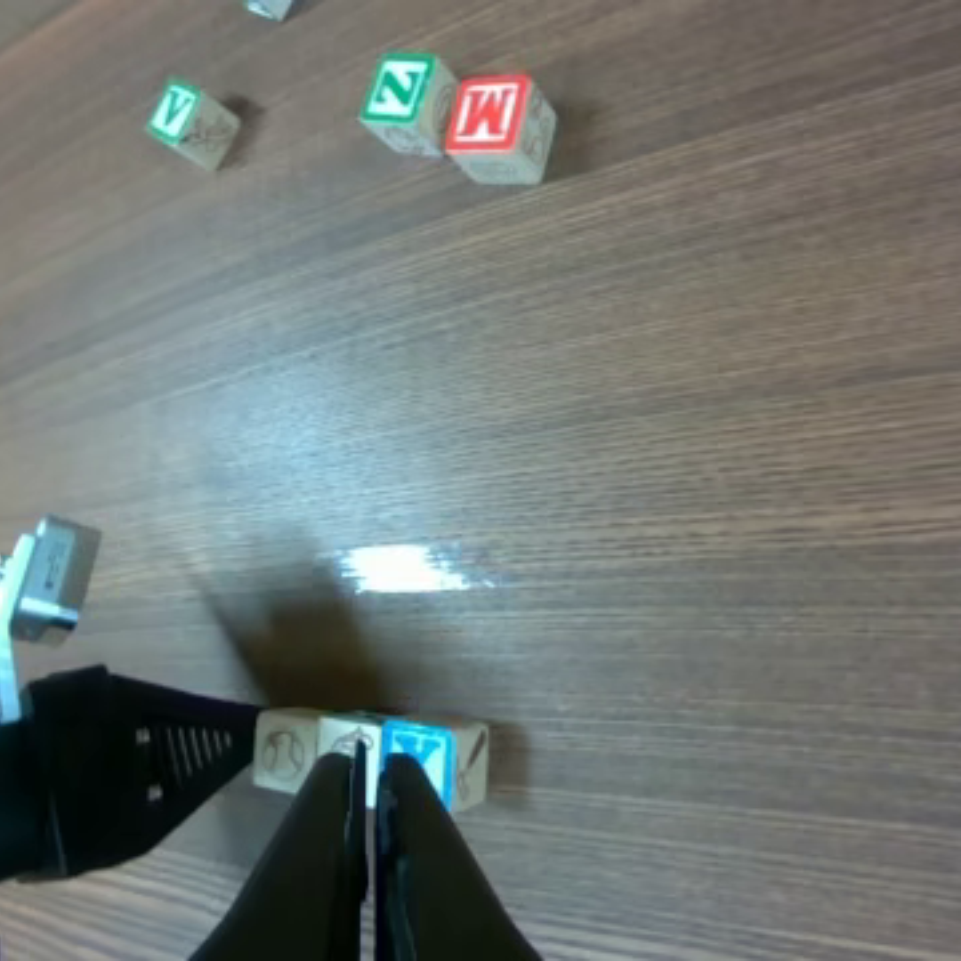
Am I, at my fingertips, closer than 600 millimetres to the pale wooden cube near 409,97?
yes
to reach the small wooden cube near 503,116 do the jaws go right?
yes
What's the depth to the small wooden cube near 503,116?
330 millimetres
